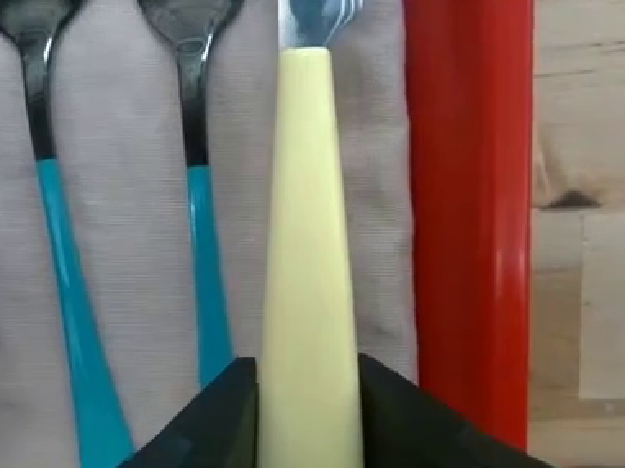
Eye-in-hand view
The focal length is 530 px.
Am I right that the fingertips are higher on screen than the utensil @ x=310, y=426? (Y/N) Y
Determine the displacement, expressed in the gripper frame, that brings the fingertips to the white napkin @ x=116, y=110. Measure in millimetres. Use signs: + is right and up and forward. -41, 51, 33
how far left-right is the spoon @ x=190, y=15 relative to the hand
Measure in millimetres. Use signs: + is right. -24
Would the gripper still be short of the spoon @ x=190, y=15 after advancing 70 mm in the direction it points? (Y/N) N
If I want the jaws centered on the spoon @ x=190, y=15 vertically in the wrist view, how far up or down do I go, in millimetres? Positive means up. 71
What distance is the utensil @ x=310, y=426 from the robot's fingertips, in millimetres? 24
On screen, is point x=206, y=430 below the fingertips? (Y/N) Y
